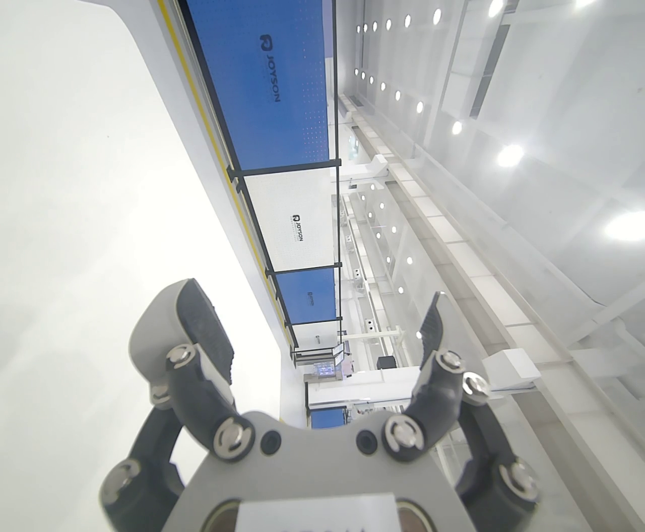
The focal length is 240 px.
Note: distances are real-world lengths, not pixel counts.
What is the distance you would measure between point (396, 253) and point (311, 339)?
3852 mm

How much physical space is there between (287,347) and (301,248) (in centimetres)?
185.1

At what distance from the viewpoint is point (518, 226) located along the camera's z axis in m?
3.622

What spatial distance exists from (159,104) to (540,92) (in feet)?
15.060

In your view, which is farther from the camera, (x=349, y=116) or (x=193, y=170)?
(x=349, y=116)

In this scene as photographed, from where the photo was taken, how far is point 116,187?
24.8 cm

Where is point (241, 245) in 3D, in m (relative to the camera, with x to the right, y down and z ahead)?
(-0.816, -0.370, 2.346)

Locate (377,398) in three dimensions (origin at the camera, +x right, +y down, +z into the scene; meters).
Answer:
(1.065, 2.165, 4.194)

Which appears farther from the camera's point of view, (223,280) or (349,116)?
(349,116)

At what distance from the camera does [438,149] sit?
5003 millimetres

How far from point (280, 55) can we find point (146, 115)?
6.445 feet

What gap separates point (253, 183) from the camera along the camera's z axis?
7.182 feet

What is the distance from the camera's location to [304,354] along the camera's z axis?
4.110 metres

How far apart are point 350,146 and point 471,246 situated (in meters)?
4.870

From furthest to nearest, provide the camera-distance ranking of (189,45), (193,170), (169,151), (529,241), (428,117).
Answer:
(428,117) → (529,241) → (189,45) → (193,170) → (169,151)

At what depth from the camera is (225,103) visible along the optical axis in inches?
72.54

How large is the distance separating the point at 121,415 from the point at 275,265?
2.695 meters

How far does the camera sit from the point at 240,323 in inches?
22.63

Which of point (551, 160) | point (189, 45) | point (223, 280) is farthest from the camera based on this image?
point (551, 160)

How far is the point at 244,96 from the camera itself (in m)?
1.810

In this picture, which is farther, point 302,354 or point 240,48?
point 302,354

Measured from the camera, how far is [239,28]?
5.057 feet

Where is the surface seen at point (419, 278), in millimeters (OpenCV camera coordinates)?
(2593, -78, 5889)
